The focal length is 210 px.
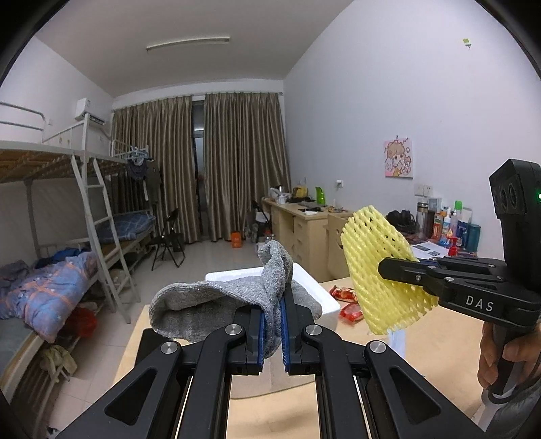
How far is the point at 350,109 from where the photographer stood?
168.7cm

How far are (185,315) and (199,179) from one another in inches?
146.86

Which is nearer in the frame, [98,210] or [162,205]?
[98,210]

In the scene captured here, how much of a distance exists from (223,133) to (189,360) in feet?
12.095

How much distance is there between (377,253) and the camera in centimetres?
16.0

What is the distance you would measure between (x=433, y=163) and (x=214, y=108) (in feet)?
11.107

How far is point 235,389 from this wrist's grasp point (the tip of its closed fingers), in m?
0.236

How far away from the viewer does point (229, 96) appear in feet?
10.048

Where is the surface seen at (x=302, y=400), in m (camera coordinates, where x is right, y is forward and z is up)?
(0.049, 0.250, -0.262)

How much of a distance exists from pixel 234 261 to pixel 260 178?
5.267 feet

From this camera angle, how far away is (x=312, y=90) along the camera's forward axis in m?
2.296

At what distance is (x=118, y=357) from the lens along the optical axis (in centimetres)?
96.0

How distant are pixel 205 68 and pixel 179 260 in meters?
3.135

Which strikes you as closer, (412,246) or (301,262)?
(412,246)

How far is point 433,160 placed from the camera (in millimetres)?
964

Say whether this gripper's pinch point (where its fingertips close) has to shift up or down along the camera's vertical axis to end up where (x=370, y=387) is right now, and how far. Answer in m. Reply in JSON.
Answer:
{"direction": "down", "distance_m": 0.020}

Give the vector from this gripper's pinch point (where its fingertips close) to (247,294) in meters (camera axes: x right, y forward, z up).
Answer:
(-0.012, -0.030, 0.005)

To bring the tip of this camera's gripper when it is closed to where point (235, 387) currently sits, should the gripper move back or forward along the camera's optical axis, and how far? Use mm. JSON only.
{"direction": "forward", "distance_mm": 114}

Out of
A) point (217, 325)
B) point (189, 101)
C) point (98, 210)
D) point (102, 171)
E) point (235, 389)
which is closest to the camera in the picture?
point (217, 325)

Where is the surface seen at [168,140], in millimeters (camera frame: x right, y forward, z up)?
(-1752, 2994, 1607)

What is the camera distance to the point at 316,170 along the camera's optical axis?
103.33 inches

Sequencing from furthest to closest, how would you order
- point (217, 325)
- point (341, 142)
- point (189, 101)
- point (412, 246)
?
point (189, 101), point (341, 142), point (412, 246), point (217, 325)

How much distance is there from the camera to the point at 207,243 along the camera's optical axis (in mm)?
3505

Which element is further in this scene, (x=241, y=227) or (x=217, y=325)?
(x=241, y=227)

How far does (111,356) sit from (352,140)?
2.748 m

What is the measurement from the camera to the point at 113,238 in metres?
2.176

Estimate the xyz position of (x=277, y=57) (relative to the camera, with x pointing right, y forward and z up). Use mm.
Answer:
(101, 2382, 2782)
